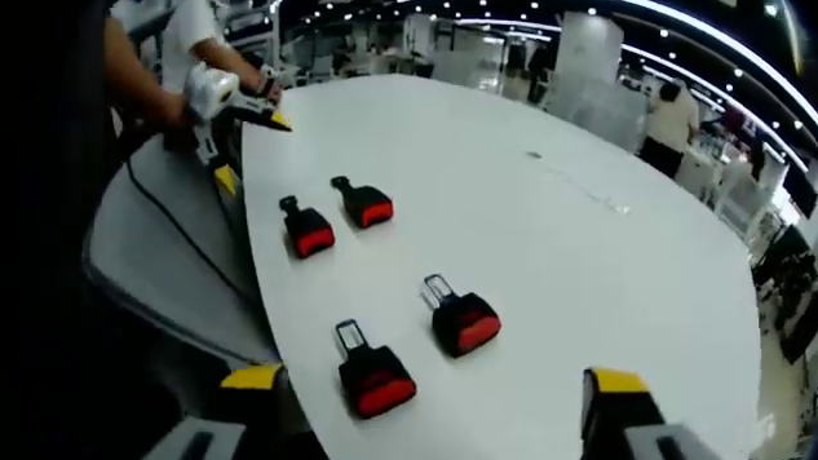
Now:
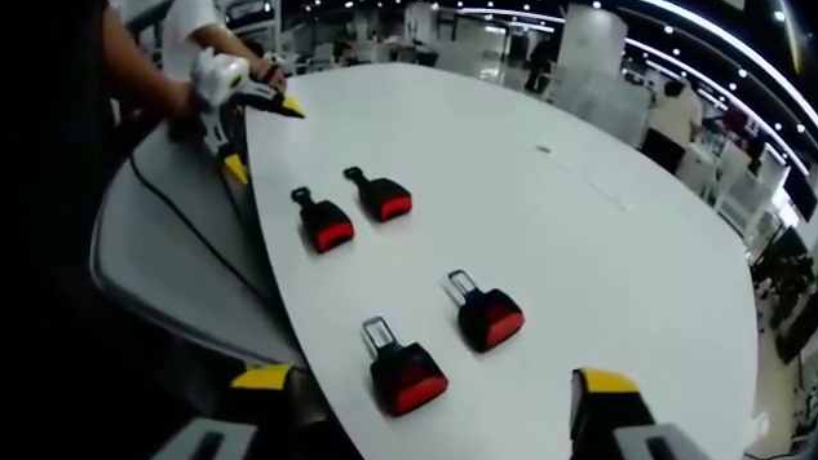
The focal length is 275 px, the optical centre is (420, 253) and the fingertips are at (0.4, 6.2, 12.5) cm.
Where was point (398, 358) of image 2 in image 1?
[367, 360]
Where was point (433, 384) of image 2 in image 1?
[401, 387]
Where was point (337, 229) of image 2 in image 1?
[318, 235]
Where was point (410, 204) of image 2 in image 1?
[391, 211]
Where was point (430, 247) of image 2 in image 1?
[412, 252]
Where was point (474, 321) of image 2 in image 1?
[447, 325]
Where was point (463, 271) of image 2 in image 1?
[439, 276]
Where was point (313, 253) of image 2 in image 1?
[295, 259]
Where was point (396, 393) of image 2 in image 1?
[363, 395]
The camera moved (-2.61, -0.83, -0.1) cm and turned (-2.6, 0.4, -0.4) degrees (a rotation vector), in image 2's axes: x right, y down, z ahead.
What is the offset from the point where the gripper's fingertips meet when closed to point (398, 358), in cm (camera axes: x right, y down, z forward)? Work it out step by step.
Same point in image 1: (367, 360)
Lens distortion: too large to triangulate
Depth by eye ≈ 20.2 cm
Right of the camera ≈ -1.7 cm
Down from the camera ≈ 8.2 cm
Offset = (right, down, depth) - fingertips = (-1.7, 8.2, 20.2) - (0.4, 6.2, 12.5) = (-2.1, 2.0, 7.7) cm
Between the fingers? no
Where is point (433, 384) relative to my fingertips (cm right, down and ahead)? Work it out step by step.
Same point in image 1: (401, 387)
Lens distortion: too large to triangulate
Depth by eye ≈ 19.0 cm
Right of the camera ≈ 1.0 cm
Down from the camera ≈ 9.9 cm
Offset = (right, down, depth) - fingertips = (1.0, 9.9, 19.0) - (0.4, 6.2, 12.5) = (0.6, 3.7, 6.5) cm
Between the fingers? no
